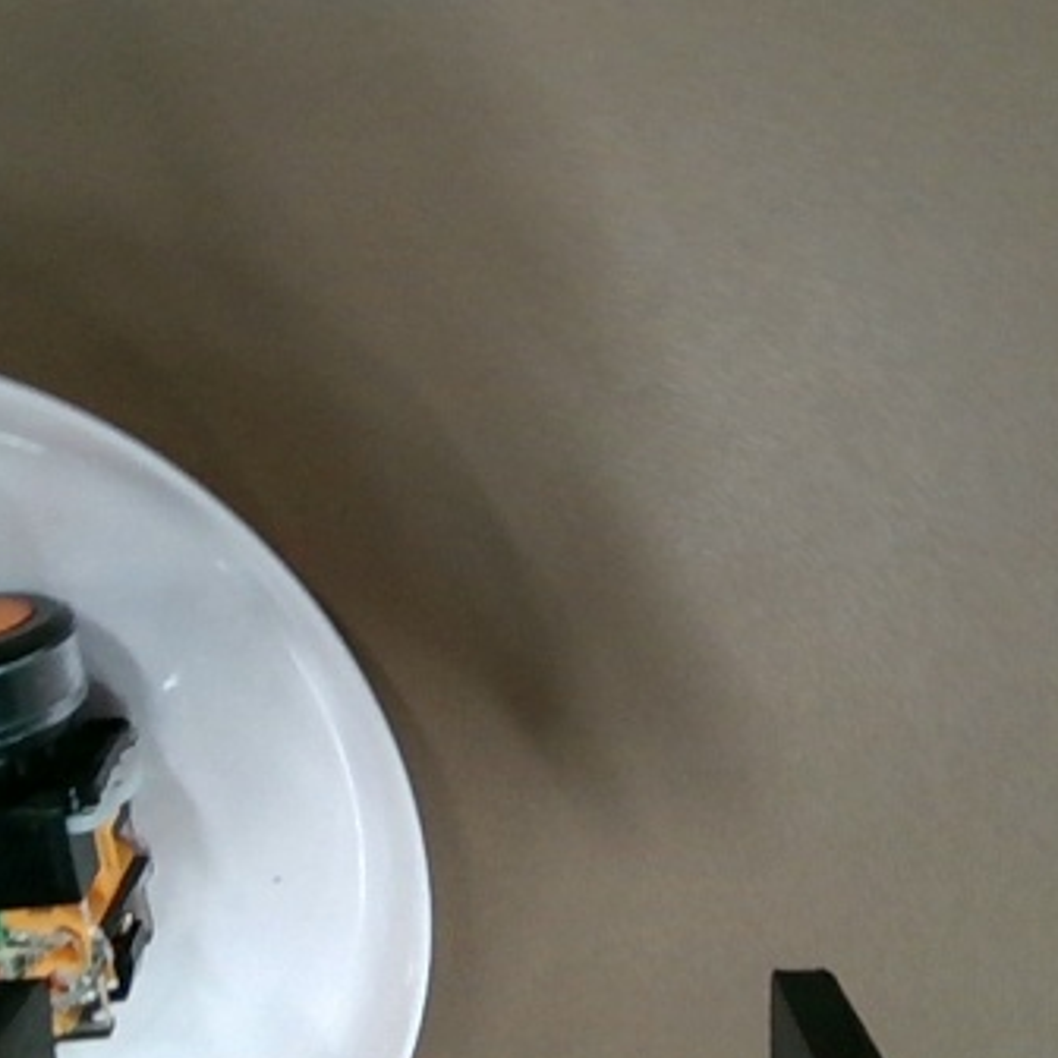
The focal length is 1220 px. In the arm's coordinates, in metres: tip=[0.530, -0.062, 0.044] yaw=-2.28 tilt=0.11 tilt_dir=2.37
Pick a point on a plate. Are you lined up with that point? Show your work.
Plate: at (281, 829)
Where the gripper would land: (423, 874)
Error right in the image ~ -0.025 m
Error up in the image ~ 0.001 m
Image right, in the arm's axes = (cos(yaw), sin(yaw)) = (cos(-2.28), sin(-2.28)) = (-0.651, -0.759)
Image up, in the arm's axes = (-sin(yaw), cos(yaw)) = (0.759, -0.651)
Move = error right * image right + error up * image up = -0.025 * (-0.651, -0.759) + 0.001 * (0.759, -0.651) = (0.017, 0.018) m
New position = tip + move = (0.530, -0.062) + (0.017, 0.018) = (0.547, -0.044) m
Length of the move = sqrt(0.017**2 + 0.018**2) = 0.025 m
Lined up (within 0.02 m)? 0.025 >= 0.02, so no
